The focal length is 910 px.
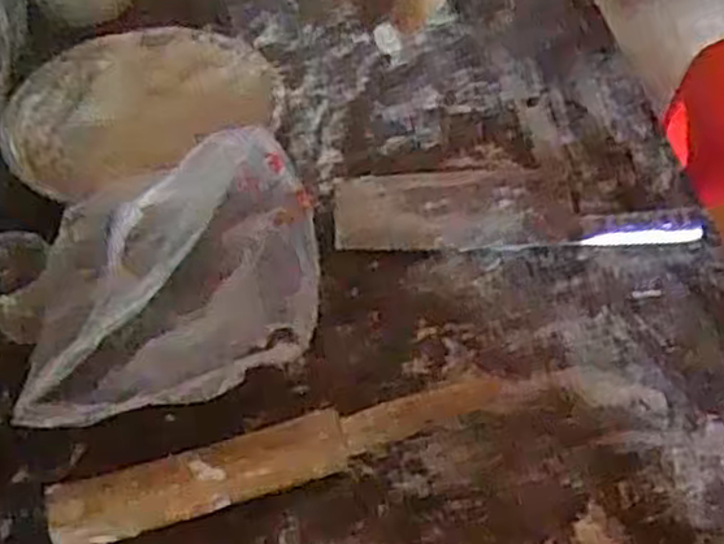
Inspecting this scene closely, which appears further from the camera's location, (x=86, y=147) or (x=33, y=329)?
(x=86, y=147)

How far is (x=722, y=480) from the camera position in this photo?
60.6cm

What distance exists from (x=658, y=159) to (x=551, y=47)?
191mm

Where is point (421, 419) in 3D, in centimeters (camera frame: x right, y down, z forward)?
(4.1, 10.0, 61.4)

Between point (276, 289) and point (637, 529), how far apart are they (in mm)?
292

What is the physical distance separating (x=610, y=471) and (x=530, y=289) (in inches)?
6.48

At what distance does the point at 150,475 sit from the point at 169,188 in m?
0.190

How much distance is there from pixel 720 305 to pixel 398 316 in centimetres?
25.9

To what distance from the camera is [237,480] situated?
56.9cm

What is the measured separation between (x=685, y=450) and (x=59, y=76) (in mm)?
591

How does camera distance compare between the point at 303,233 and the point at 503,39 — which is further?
the point at 503,39

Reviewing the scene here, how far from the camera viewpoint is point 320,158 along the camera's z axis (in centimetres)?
82.3

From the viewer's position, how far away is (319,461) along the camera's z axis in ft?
1.912

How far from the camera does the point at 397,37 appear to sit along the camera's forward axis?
3.021 ft

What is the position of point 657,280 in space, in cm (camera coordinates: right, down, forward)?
(24.0, 0.7, 73.0)

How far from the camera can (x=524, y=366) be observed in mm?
668

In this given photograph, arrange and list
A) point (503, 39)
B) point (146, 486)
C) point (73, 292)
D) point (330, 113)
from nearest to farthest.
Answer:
point (146, 486) → point (73, 292) → point (330, 113) → point (503, 39)

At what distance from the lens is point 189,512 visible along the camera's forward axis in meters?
0.567

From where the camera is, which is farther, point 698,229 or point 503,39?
point 503,39

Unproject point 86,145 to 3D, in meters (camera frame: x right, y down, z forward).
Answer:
(-0.221, -0.102, 0.743)

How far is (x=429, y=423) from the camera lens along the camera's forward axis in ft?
2.033

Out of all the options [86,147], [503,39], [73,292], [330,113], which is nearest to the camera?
[73,292]

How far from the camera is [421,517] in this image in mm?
584
